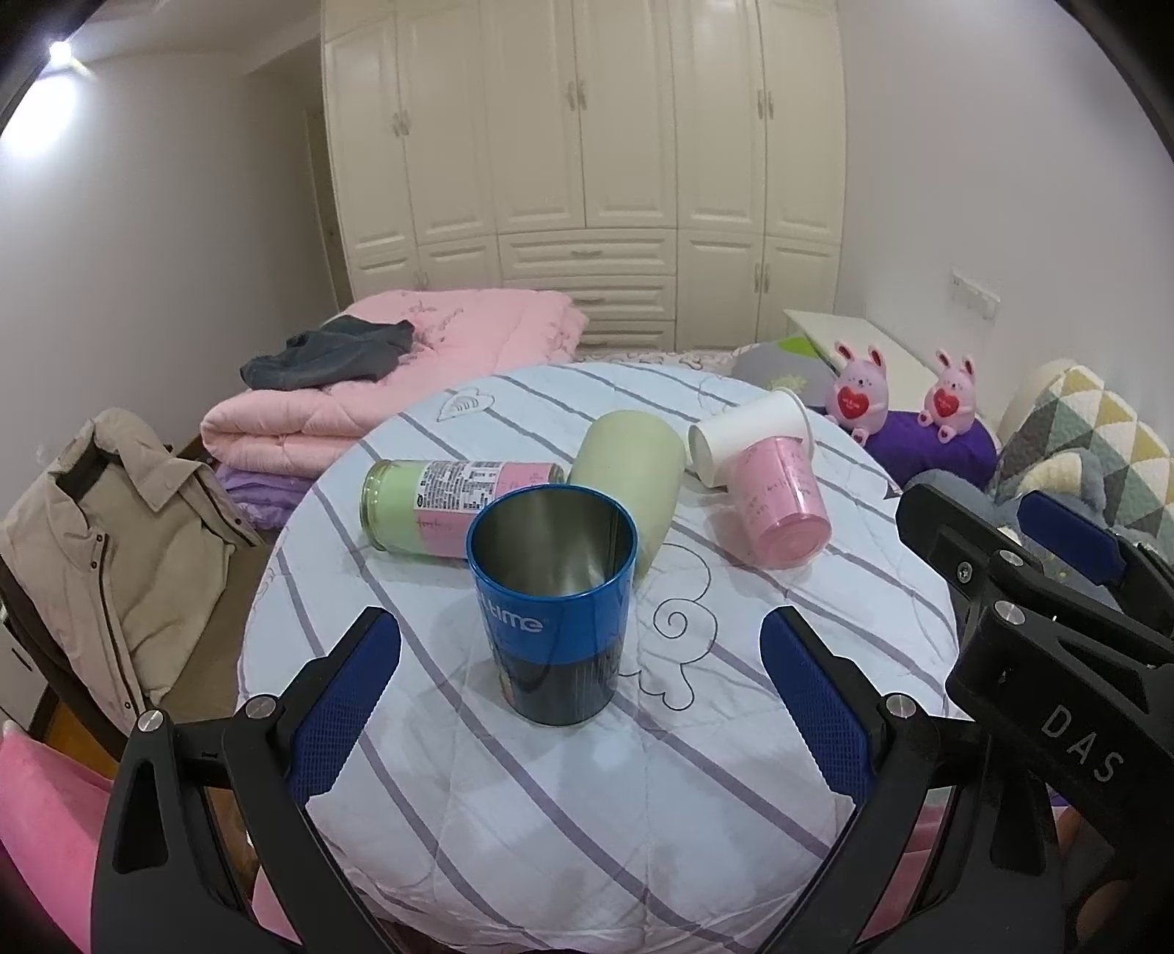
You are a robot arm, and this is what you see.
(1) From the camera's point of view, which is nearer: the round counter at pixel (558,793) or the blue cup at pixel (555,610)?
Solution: the blue cup
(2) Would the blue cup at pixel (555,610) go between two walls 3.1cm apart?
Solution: no
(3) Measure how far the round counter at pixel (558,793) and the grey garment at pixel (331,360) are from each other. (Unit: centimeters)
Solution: approximately 109cm
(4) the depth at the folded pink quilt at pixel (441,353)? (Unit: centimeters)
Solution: approximately 109cm
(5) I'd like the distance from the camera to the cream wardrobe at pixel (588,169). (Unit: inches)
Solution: approximately 63in
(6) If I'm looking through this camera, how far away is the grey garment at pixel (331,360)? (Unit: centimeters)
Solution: approximately 97cm
